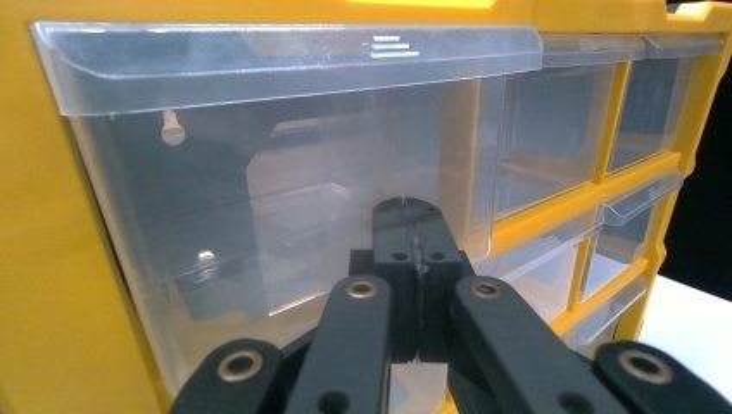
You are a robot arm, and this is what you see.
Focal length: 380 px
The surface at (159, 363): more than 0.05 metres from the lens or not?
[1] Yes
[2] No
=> 1
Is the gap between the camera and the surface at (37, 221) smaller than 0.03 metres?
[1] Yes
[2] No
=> 2
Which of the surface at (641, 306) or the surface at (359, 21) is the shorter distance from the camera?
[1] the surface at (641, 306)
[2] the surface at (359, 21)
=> 2
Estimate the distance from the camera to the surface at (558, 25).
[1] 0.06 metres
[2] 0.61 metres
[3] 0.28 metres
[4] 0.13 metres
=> 4
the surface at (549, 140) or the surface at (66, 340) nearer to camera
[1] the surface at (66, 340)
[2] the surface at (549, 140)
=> 1
